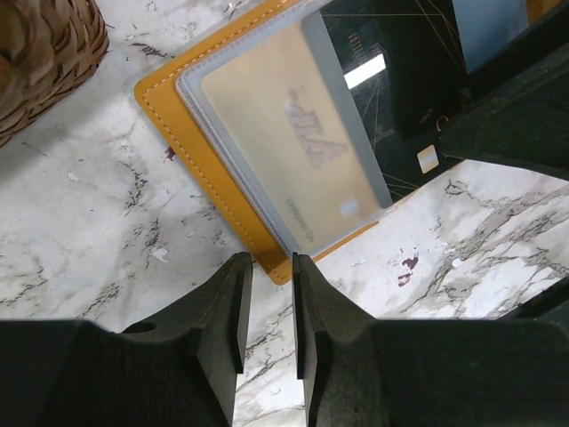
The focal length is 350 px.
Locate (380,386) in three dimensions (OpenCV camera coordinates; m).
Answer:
(0.008, 0.015, 0.031)

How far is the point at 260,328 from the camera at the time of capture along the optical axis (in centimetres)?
18.5

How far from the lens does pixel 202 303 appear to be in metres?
0.089

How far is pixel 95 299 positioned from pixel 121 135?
0.073 m

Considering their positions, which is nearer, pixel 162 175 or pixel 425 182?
pixel 162 175

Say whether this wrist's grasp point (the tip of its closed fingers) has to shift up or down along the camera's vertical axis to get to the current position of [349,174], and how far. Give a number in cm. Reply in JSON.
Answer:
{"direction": "up", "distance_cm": 3.7}

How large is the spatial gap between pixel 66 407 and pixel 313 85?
4.67 inches

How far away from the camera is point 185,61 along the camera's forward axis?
4.59 inches

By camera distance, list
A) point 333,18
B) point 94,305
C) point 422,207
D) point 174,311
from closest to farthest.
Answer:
point 174,311 → point 333,18 → point 94,305 → point 422,207

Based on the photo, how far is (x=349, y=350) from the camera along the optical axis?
41 mm

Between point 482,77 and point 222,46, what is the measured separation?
0.102 metres

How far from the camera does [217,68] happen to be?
117mm

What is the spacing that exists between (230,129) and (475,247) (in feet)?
0.533

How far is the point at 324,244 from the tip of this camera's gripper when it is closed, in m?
0.027

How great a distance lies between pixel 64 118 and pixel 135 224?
0.046 m

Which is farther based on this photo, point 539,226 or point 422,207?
point 539,226

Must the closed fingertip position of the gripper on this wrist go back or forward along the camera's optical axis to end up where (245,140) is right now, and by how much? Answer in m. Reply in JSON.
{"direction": "back", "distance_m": 0.020}

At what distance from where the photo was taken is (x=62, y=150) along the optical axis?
122mm

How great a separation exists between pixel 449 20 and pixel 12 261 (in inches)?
7.47

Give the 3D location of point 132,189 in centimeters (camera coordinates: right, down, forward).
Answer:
(-6.0, -1.1, 13.4)

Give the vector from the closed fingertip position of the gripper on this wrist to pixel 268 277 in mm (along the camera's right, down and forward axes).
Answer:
(-2, 9, 14)

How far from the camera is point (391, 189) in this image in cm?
15.5

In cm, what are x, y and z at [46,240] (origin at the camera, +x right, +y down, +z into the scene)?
(-9.3, 0.9, 13.3)

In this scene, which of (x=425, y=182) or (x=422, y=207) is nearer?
(x=425, y=182)

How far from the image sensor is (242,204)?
0.470 ft

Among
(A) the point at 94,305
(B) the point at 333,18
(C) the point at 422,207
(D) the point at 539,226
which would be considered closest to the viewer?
(B) the point at 333,18

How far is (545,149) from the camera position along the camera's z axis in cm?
11.3
